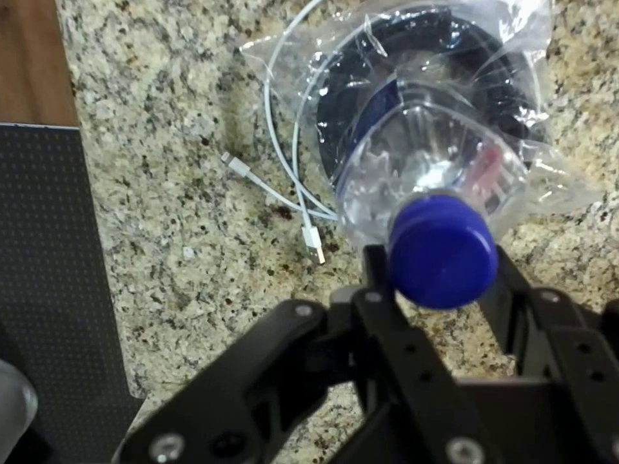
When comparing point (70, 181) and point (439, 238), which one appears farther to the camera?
point (70, 181)

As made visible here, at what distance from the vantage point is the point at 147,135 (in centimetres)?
30.7

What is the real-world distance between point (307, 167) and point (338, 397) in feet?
0.626

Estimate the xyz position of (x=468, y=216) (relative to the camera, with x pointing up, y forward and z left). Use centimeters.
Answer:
(0.4, 13.3, -4.6)

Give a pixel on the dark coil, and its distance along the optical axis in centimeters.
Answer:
(497, 77), 24.4 centimeters

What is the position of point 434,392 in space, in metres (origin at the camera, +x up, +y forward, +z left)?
(-0.029, 0.083, -0.022)

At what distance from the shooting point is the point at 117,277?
0.355m

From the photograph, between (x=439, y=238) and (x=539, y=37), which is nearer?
(x=439, y=238)

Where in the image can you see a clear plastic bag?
[554, 180]

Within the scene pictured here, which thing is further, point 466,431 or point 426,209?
point 426,209

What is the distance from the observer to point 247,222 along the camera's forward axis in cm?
32.5

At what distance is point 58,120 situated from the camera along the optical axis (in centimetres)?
121.4

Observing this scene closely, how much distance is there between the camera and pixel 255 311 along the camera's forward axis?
35.6 centimetres

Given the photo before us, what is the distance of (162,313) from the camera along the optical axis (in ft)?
1.196

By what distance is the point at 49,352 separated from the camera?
1.536 m

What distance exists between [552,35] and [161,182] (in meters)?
0.254

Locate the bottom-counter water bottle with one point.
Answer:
(425, 161)

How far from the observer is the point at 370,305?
0.402 feet

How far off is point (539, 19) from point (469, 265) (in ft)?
0.583

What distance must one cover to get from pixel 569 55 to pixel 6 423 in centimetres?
174.0
